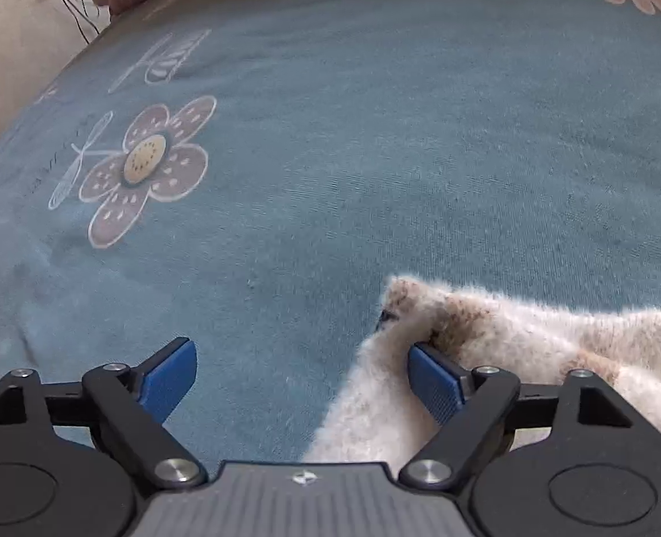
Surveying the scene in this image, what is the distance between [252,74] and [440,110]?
0.623ft

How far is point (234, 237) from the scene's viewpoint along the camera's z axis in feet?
0.80

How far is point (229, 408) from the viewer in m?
0.19

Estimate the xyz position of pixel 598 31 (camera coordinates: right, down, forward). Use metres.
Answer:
(0.192, -0.162, 0.223)

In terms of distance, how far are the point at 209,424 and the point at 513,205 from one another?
0.17 m

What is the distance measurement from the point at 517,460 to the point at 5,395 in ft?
0.33

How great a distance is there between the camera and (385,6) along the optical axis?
0.33 meters

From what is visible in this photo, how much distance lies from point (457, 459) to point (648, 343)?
0.12 m

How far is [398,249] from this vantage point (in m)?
0.20

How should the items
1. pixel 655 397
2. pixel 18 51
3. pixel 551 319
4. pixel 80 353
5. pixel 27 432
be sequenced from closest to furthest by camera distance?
pixel 27 432
pixel 655 397
pixel 551 319
pixel 80 353
pixel 18 51

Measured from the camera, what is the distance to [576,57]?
21.8 centimetres

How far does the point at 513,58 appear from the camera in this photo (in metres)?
0.24

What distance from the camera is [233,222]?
0.25 metres

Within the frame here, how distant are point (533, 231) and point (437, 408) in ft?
0.35

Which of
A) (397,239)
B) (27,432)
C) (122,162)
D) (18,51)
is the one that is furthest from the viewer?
(18,51)

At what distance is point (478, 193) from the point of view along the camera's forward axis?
0.649ft

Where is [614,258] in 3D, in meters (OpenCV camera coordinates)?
(0.123, -0.003, 0.155)

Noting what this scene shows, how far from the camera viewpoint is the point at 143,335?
9.15 inches

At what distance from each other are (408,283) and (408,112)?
142mm

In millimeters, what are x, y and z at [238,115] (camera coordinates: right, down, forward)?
(-71, -120, 316)

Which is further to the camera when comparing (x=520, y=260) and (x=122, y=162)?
(x=122, y=162)

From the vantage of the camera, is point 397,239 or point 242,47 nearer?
point 397,239

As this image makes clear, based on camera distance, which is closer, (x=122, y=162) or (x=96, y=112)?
(x=122, y=162)
